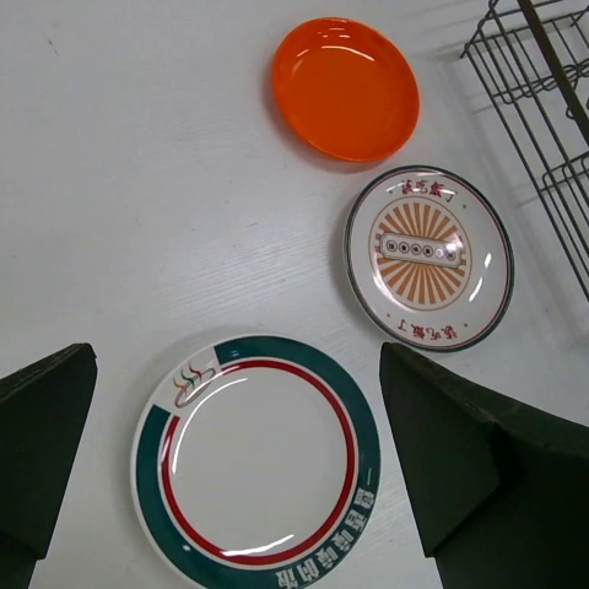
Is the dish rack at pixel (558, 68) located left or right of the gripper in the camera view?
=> right
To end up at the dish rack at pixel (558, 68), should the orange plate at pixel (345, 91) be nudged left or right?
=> right
